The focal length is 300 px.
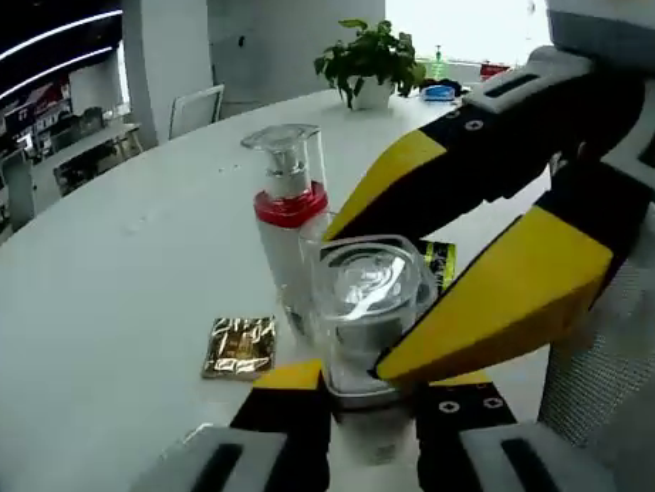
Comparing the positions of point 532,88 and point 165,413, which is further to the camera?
point 165,413

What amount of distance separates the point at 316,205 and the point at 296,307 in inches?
3.12

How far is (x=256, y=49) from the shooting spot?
2678 mm

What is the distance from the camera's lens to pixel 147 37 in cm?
178.8

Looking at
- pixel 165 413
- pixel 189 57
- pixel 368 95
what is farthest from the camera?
pixel 189 57

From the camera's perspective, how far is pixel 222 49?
2876mm

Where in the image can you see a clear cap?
(367,307)

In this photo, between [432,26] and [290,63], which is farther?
[290,63]

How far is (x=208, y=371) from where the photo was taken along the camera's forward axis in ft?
0.738

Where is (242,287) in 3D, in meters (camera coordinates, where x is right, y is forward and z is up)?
(-0.090, 0.306, -0.045)

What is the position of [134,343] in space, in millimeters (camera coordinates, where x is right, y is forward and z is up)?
(-203, 252, -103)

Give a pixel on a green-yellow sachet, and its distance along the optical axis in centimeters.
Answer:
[439, 263], 29.4 centimeters

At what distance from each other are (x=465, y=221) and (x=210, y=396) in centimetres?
34.3

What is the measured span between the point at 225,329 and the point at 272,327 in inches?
1.84

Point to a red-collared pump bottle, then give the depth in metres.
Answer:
(283, 222), 0.166 metres

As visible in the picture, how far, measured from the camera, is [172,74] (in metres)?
2.178

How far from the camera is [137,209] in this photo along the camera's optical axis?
20.08 inches

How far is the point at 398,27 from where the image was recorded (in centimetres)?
196.3

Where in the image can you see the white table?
[95, 293]

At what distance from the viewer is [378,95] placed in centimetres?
93.1

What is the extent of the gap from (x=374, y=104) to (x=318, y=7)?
2.072 m

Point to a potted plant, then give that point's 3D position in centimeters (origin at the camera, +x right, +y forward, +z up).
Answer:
(370,59), at (11.9, 82.0, 59.5)

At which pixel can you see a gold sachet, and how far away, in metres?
[239,346], 0.245 metres
